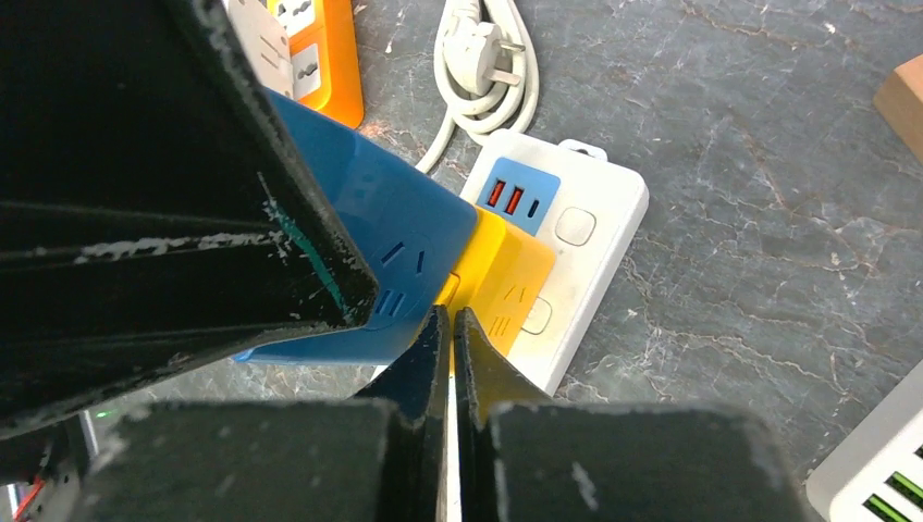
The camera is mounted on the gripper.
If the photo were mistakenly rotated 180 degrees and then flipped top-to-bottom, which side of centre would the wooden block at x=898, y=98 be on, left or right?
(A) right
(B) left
B
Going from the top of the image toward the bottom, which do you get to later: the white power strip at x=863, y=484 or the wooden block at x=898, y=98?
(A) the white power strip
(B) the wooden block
A
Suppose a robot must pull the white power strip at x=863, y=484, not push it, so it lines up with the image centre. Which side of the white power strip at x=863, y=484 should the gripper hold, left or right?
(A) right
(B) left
B
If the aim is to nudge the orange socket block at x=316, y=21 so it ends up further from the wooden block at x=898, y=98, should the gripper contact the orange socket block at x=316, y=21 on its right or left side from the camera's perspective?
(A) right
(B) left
A
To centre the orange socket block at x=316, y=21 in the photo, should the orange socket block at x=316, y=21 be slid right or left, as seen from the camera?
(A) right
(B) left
A
